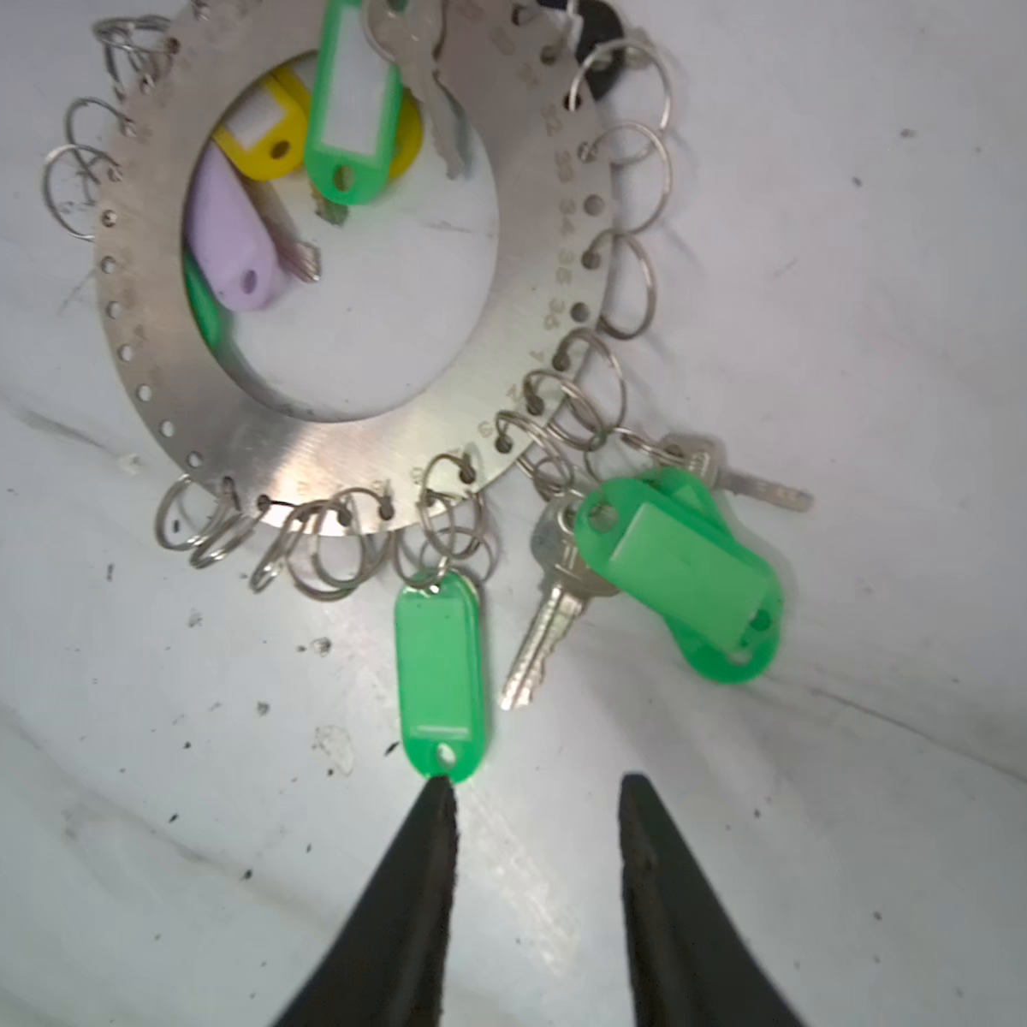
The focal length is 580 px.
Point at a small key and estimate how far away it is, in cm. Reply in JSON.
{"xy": [435, 97], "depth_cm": 14.2}
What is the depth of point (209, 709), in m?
0.156
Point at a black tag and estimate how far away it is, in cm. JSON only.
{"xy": [599, 53], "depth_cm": 13.6}
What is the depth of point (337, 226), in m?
0.153
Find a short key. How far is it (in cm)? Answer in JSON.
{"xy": [755, 489], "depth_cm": 13.1}
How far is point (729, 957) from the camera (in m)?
0.061
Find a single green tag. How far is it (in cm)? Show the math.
Location: (440, 677)
Edges: (397, 678), (487, 669)
Span in pixels = sqrt((487 - 397)^2 + (678 - 669)^2) = 90 px
Actual span ≈ 2.2 cm
Depth = focal length * actual span / span in pixels = 580 * 2.2 / 90 = 14.2 cm
